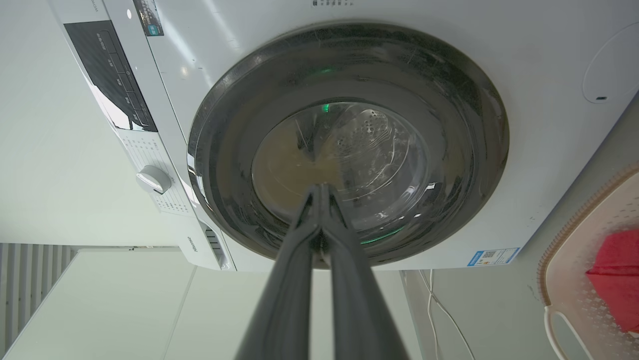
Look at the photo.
The laundry basket at (569, 280) lies at roughly 40.2 cm from the camera.
Point (224, 182) and point (534, 212) differ in depth, and the closer of them is point (224, 182).
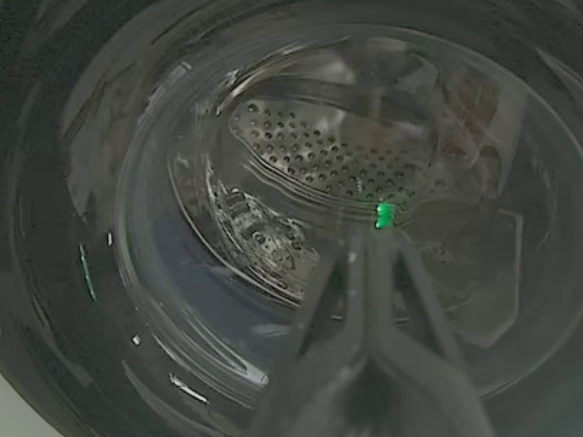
Point (549, 24) lies at roughly 32.3 cm from the camera.
Point (240, 329) and point (264, 36) differ in depth, and the closer of them is point (264, 36).
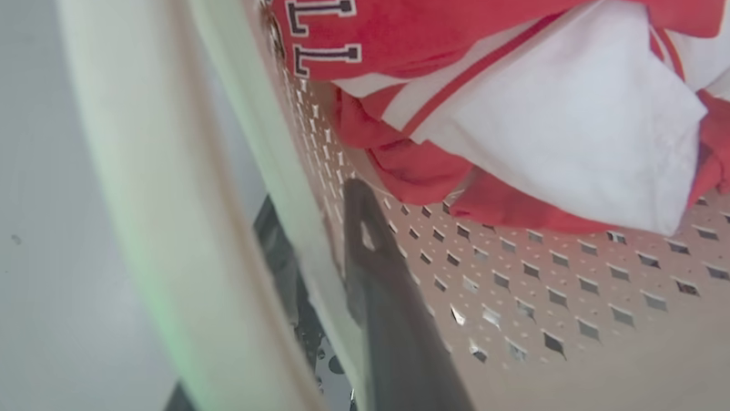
Point (411, 18) lies at roughly 12.2 cm from the camera.
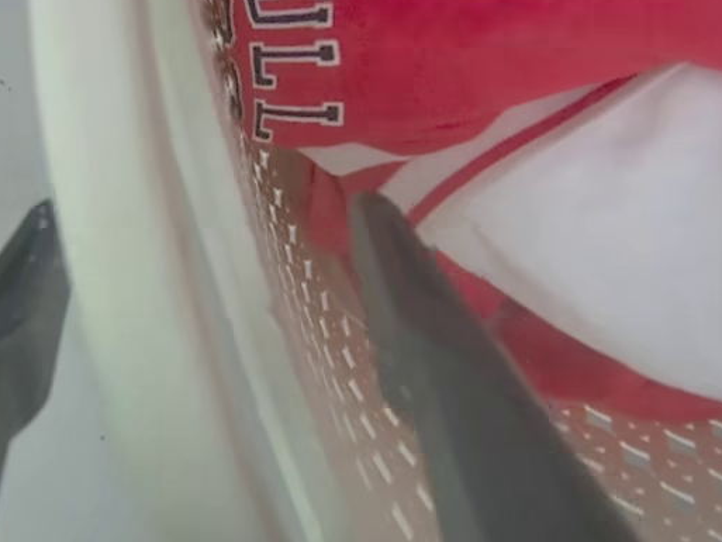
Point (665, 269) lies at roughly 17.0 cm from the camera.
